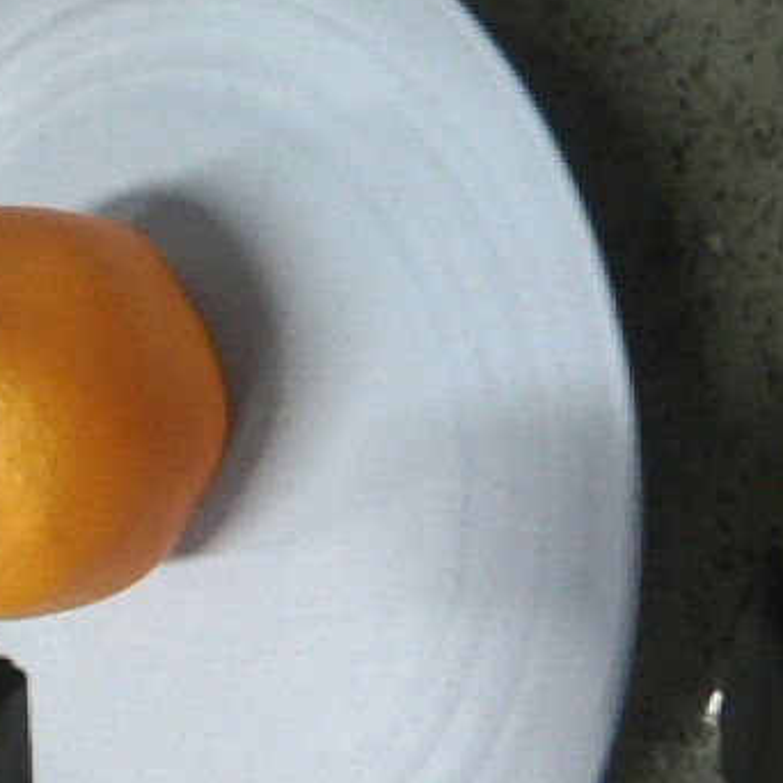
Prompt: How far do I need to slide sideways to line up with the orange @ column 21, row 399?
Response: Roughly 2.1in to the left for the orange @ column 21, row 399.

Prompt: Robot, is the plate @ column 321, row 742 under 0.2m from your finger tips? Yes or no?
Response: Yes.

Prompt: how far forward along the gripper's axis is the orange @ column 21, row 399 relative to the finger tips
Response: The orange @ column 21, row 399: 2.5in.

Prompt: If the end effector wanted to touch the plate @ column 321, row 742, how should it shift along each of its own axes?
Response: Measured from the fingertips in gripper coordinates, the plate @ column 321, row 742 lies 0.3in to the left, 2.5in down and 3.0in forward.

